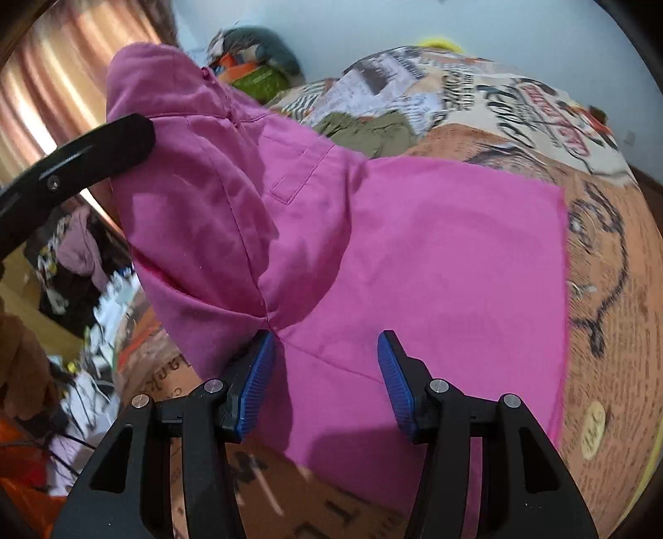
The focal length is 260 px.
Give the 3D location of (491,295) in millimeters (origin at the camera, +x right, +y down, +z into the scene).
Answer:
(87, 10, 112)

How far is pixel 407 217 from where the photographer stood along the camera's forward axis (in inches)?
6.16

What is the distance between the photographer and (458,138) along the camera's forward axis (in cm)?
24.5

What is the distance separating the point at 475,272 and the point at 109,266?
1.536m

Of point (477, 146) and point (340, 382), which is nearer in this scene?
point (340, 382)

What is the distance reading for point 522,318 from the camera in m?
0.101

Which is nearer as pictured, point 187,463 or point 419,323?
point 187,463

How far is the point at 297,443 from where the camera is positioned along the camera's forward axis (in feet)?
0.298

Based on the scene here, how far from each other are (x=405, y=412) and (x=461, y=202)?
0.147 metres

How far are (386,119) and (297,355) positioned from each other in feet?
1.475

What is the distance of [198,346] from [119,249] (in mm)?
1537

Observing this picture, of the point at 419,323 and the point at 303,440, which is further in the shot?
the point at 419,323

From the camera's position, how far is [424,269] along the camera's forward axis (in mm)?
131

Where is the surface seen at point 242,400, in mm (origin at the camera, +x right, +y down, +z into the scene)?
(-25, 38, 69)

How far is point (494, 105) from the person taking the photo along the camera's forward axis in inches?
12.31

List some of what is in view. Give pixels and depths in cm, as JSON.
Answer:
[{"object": "olive garment", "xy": [369, 128], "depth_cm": 41.1}, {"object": "pants", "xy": [434, 257], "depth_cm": 13.4}]

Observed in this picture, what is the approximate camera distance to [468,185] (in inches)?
6.60

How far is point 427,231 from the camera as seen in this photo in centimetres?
14.7
